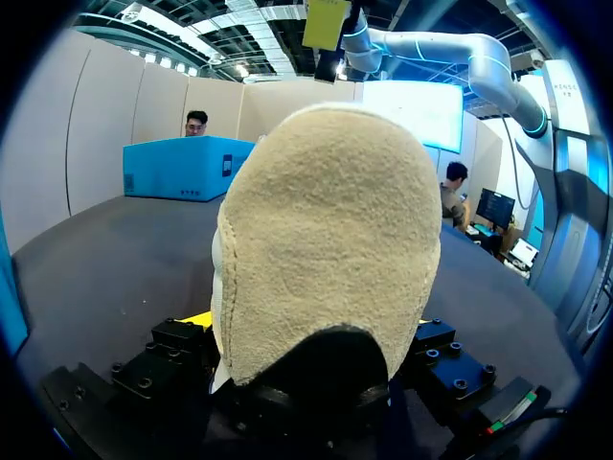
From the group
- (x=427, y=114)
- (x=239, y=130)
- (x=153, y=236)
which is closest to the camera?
(x=153, y=236)

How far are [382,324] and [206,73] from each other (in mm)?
5920

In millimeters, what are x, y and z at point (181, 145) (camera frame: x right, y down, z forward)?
(-260, -190, 341)

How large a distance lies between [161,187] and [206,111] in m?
2.35

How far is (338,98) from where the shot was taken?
6.399 ft

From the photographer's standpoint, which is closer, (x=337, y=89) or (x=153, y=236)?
(x=153, y=236)

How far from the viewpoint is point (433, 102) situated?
1.24m

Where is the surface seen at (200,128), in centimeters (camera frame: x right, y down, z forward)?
(-88.9, -90.8, 139.8)

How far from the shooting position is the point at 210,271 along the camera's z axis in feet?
0.58

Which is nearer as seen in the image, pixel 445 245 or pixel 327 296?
pixel 327 296

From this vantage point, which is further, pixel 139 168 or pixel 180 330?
pixel 139 168

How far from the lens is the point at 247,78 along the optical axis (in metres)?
3.89

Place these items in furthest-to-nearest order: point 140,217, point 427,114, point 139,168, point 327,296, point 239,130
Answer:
1. point 239,130
2. point 427,114
3. point 139,168
4. point 140,217
5. point 327,296

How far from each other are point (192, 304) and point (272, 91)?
2.74 meters

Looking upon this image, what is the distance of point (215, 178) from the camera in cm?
41.0

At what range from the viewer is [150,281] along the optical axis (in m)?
0.14

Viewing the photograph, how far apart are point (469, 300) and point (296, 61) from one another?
5.38 m

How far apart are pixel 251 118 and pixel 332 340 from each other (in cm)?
281.8

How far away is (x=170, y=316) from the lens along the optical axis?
4.50 inches

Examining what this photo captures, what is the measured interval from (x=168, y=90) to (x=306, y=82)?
1642mm

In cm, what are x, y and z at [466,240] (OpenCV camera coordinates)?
(40.1, 1.3, 38.3)

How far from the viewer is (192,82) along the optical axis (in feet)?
5.49

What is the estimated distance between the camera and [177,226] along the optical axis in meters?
0.26
